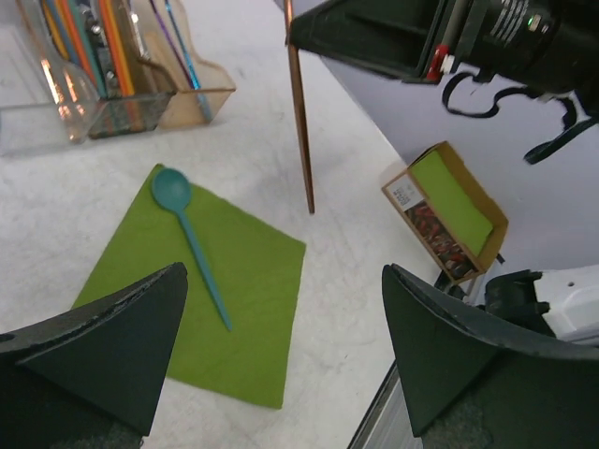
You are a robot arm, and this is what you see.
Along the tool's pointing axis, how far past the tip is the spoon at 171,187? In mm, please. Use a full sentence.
The axial distance from the jaws to the spoon at 171,187 is 193 mm.
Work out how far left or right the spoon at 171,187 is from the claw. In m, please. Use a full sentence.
In the left-right direction, the spoon at 171,187 is displaced from the claw by 0.129 m left.
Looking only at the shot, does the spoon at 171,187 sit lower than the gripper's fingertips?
No.
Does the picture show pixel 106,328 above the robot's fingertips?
No.
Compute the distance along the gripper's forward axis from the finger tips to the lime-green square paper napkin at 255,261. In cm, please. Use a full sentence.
Ignoring sideways offset, the lime-green square paper napkin at 255,261 is ahead of the fingertips along the tool axis by 15.1 cm.
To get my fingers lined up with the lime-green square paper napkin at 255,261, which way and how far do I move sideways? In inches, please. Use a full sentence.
Lining my fingers up with the lime-green square paper napkin at 255,261 takes a sideways move of 1.8 in left.
